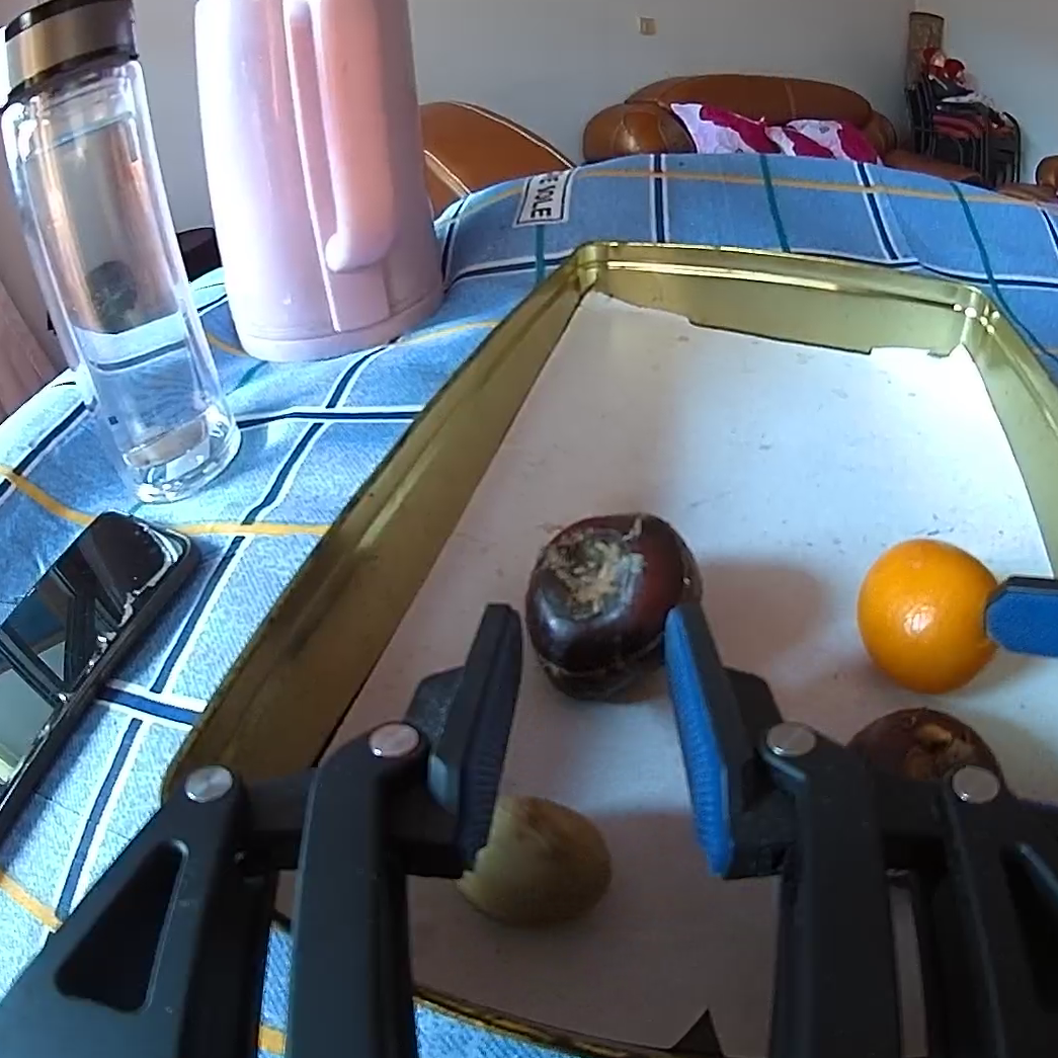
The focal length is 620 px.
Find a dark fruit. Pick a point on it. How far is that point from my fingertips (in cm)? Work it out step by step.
Where the fingertips would meet: at (590, 629), depth ≈ 13.1 cm
Dark fruit: at (606, 581), depth ≈ 13.7 cm
Ahead = object depth - fingertip depth = 13.7 - 13.1 = 0.6 cm
Right of the fingertips ≈ 0.4 cm
Down from the fingertips ≈ -0.9 cm
Distance = √(ahead² + right² + down²) = √(0.6² + 0.4² + (-0.9)²) = 1.2 cm
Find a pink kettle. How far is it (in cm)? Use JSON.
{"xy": [286, 179], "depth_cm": 26.0}
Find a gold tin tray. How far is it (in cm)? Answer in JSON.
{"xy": [274, 714], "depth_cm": 10.7}
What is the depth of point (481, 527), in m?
0.190
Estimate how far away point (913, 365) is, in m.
0.267
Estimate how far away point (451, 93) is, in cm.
210.4
